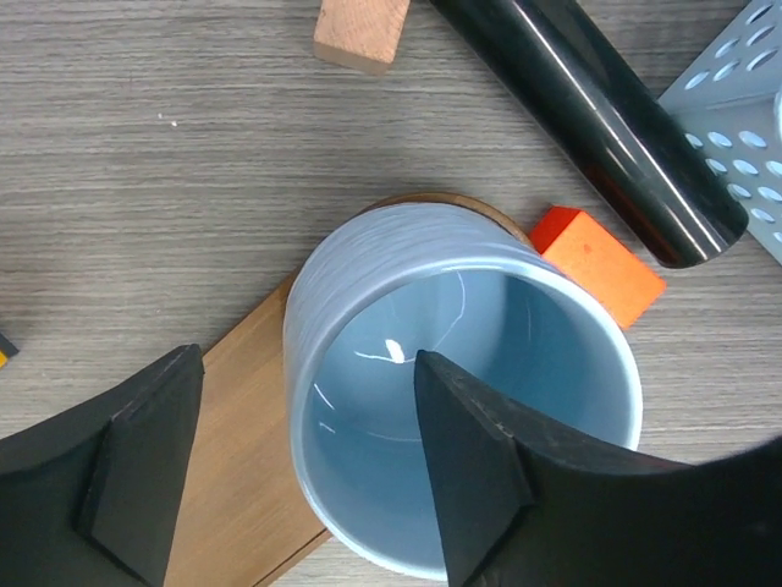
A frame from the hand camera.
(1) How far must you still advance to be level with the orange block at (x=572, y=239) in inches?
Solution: 2.7 inches
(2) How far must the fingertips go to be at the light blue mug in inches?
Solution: 3.0 inches
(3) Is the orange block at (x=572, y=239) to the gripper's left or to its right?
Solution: Right
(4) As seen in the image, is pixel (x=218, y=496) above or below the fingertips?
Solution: Below
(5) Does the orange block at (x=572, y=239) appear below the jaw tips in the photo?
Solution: No
